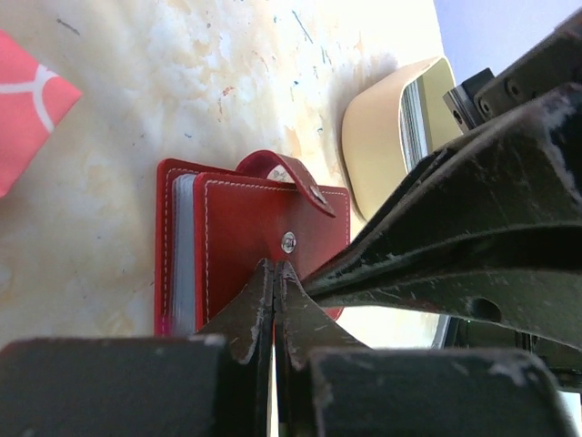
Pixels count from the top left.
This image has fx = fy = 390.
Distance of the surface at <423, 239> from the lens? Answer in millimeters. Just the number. 109
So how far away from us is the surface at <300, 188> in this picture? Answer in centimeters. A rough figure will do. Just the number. 16
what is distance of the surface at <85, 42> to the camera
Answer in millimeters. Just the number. 124
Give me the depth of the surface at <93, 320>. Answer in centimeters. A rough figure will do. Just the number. 12
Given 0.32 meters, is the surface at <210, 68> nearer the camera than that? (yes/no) Yes
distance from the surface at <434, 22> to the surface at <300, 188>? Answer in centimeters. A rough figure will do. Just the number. 46
